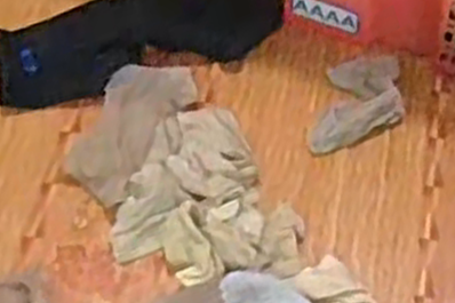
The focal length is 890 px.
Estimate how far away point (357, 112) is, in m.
0.738
